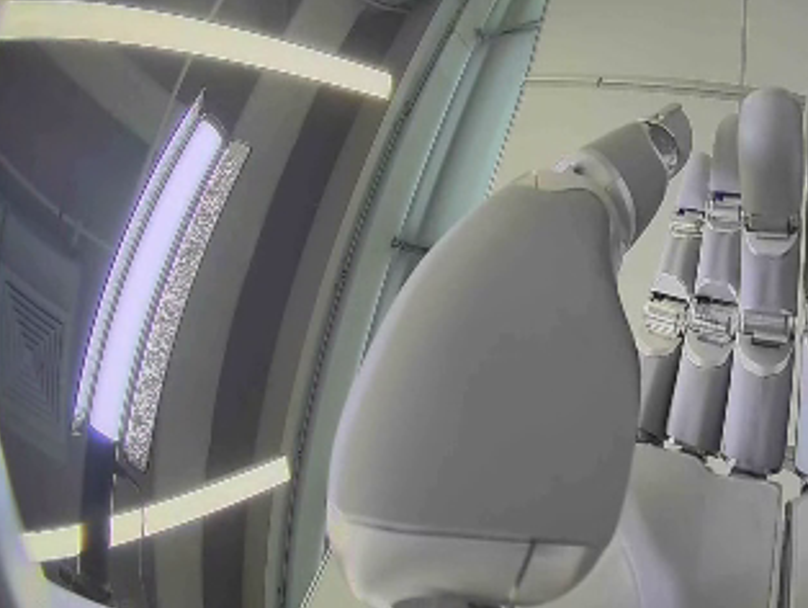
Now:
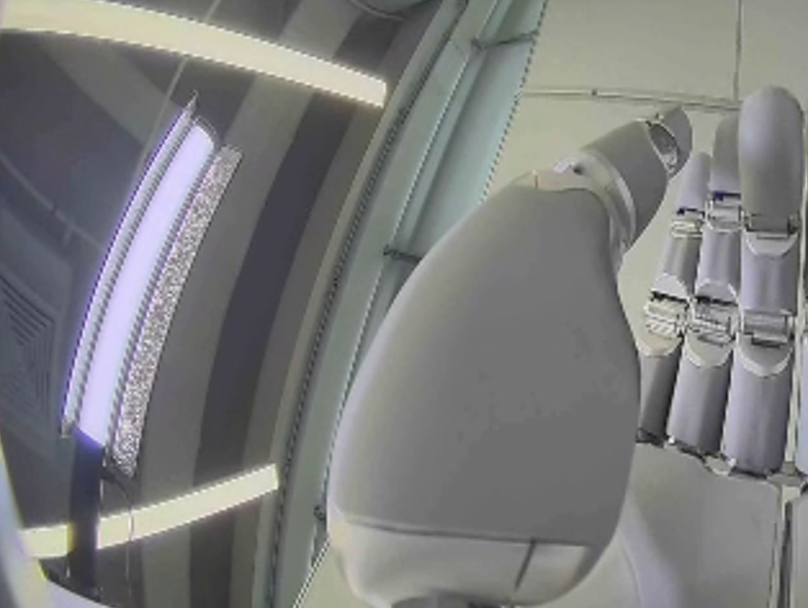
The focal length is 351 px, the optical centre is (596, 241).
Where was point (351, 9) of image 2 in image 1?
[355, 2]
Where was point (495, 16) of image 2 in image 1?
[499, 6]
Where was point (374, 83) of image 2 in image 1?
[379, 76]
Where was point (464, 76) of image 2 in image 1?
[469, 66]
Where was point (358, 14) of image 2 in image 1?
[362, 7]
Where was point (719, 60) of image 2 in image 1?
[725, 46]
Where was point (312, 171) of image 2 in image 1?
[319, 165]
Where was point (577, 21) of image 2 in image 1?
[582, 9]
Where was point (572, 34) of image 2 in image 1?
[577, 22]
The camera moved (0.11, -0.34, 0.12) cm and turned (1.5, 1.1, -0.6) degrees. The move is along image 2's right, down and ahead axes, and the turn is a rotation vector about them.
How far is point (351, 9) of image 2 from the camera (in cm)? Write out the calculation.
Match in image 1: (355, 2)
Lens distortion: too large to triangulate
Depth ≈ 143.6 cm
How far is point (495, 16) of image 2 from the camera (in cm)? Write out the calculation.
Match in image 1: (499, 6)
Lens distortion: too large to triangulate
Depth ≈ 189.7 cm
